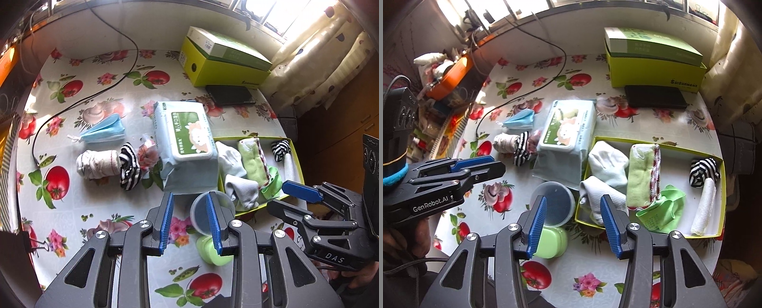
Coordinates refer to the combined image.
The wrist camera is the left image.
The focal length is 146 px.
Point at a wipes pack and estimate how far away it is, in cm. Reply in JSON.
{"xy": [187, 145], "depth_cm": 22.0}
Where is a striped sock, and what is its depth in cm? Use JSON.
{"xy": [129, 167], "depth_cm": 21.5}
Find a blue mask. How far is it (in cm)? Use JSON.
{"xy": [105, 130], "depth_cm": 23.3}
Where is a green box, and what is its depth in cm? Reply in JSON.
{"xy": [225, 61], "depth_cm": 30.2}
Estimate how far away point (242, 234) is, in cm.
7.0
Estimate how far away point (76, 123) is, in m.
0.243
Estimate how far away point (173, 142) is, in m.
0.217
